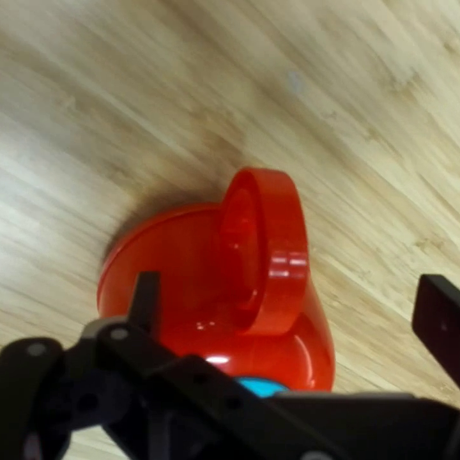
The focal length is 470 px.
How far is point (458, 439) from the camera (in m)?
0.074
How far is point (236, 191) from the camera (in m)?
0.181
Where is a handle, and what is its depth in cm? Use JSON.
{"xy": [264, 240], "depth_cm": 14.9}
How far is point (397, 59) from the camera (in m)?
0.193
